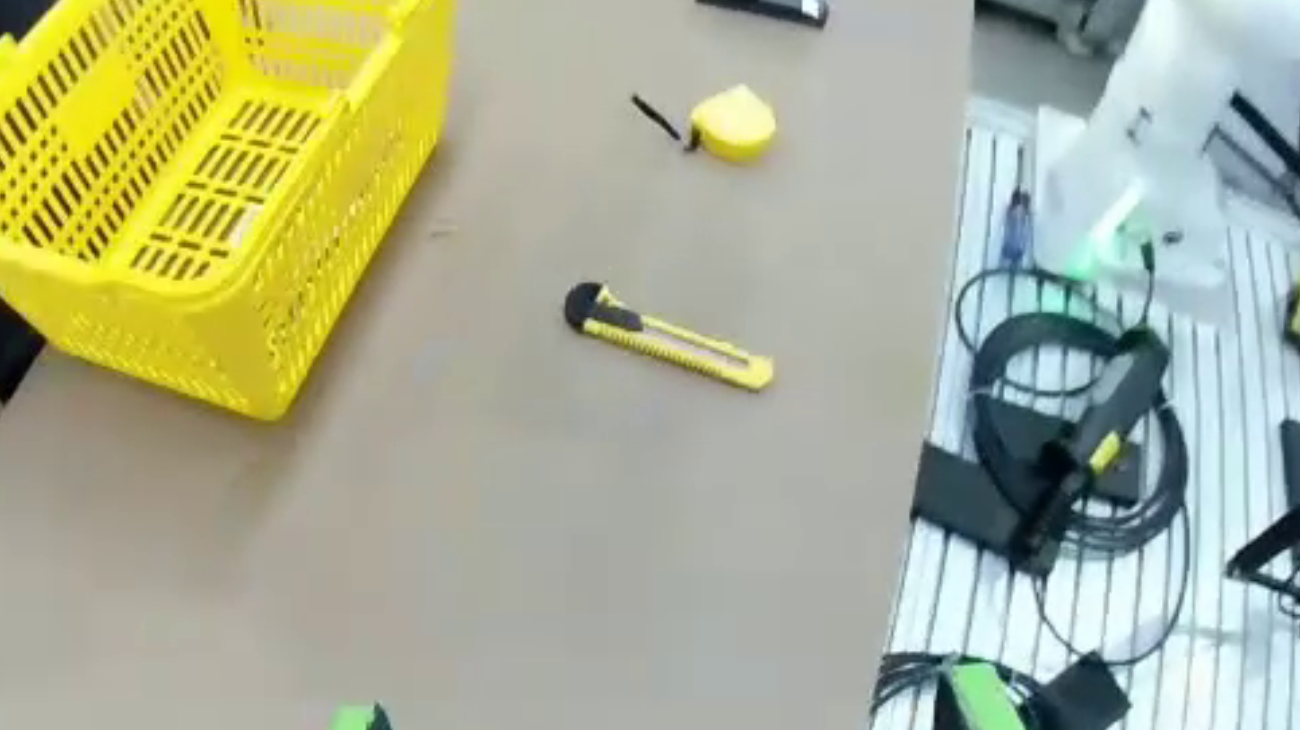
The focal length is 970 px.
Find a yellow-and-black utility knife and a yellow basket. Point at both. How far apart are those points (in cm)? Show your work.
Yellow-and-black utility knife: pixel (598, 316), depth ≈ 63.4 cm
Yellow basket: pixel (173, 171), depth ≈ 67.9 cm
Offset in the image plane ≈ 34.7 cm
Depth offset = 67.9 − 63.4 = 4.5 cm
Straight-line distance = √(offset in the image plane² + depth offset²) = √(34.7² + 4.5²) = 35.0 cm
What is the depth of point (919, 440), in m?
0.61
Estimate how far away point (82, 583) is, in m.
0.53
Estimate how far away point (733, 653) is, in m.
0.54
